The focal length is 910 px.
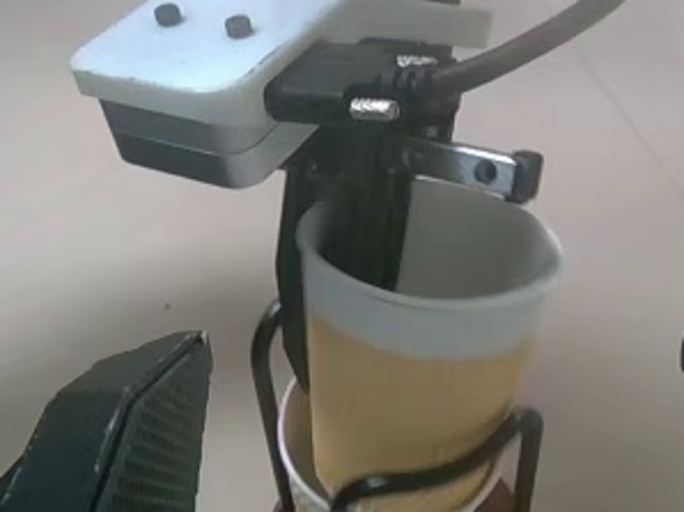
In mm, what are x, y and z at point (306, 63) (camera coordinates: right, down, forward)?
(-7, -38, 180)

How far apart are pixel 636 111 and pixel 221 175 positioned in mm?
403

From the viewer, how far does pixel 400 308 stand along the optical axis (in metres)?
0.22

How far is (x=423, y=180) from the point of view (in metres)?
0.24

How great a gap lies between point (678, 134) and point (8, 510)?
0.51 meters

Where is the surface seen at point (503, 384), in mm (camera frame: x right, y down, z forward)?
(43, 34, 241)

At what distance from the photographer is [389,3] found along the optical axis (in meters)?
0.20

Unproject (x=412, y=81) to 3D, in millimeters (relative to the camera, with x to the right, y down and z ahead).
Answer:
(13, -33, 171)

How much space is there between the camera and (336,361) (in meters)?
0.24

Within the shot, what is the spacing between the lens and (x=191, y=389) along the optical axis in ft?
0.32

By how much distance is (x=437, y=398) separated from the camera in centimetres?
23.5

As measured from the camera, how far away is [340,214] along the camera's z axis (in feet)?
0.79

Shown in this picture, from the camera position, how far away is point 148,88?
0.18m

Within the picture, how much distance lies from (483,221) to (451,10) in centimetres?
5.8

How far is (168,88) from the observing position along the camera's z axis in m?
0.17

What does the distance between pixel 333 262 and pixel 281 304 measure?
0.02 metres

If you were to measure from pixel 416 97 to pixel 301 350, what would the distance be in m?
0.10
